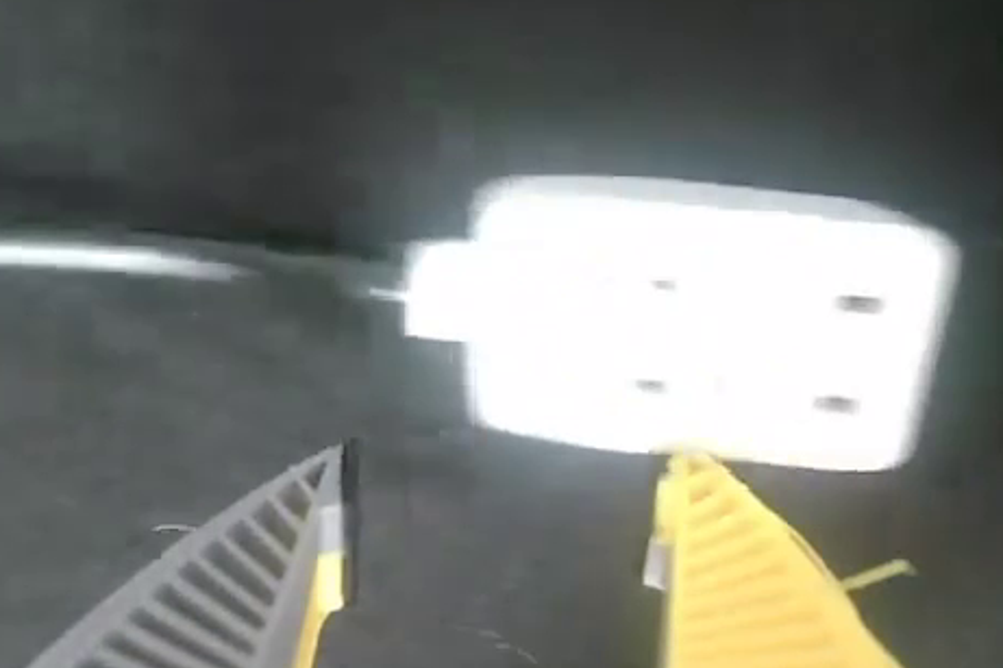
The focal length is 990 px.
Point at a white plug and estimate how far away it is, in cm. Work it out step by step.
Pixel: (636, 316)
Edge pixels: (406, 294), (939, 342)
Size in pixels = √((939 − 406)² + (342 − 294)²) = 535 px
True size ≈ 7.5 cm
Depth = focal length × true size ÷ size in pixels = 990 × 7.5 ÷ 535 = 13.9 cm
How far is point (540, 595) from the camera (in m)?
0.160
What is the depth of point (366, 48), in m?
0.115
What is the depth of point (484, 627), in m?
0.163
